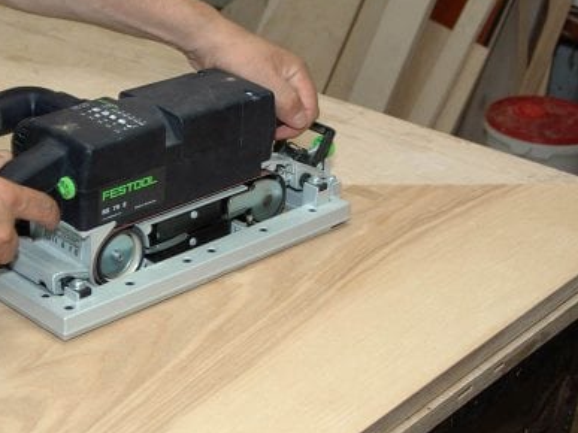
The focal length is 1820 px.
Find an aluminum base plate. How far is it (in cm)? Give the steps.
Position in the image: (162, 272)
Opposite edges: (18, 311), (347, 218)
Span in pixels = √((347 - 18)² + (311 - 218)²) = 342 px
True span ≈ 28.0 cm
Distance = focal length × true span / span in pixels = 1820 × 28.0 / 342 = 149.0 cm
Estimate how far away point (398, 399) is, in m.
1.37
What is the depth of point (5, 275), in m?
1.49
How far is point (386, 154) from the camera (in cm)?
179.5
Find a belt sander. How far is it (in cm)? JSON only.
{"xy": [157, 196], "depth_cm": 147.0}
